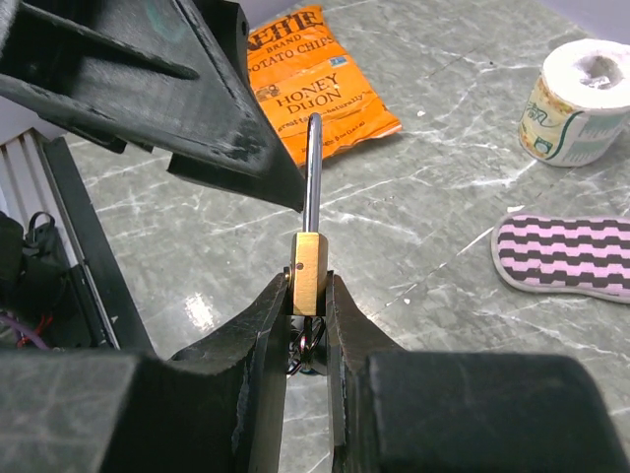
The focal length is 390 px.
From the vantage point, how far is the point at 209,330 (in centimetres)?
42.4

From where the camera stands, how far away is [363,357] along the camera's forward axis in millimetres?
71

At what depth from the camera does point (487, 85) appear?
519 millimetres

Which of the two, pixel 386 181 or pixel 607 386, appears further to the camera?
pixel 386 181

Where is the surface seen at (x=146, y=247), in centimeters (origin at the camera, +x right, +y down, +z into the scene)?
(-22.0, 1.7, 48.3)

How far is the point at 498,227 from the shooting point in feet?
1.363

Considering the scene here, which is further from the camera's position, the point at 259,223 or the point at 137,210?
the point at 137,210

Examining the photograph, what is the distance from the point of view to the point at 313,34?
1.845ft

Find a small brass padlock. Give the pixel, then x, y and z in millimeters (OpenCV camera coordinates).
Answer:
(308, 268), at (-4, 11, 121)

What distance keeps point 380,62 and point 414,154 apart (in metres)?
0.174

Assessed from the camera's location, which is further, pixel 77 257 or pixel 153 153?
pixel 153 153

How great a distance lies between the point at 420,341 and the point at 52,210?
20.13 inches

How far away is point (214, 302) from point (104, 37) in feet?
1.159

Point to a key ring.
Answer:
[313,347]

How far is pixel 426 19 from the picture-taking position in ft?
1.952

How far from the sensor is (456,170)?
46.8 centimetres

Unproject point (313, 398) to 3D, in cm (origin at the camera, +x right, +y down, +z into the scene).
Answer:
(-0.8, 16.0, 37.8)

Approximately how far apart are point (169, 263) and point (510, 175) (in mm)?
421

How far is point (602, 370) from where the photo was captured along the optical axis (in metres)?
0.353
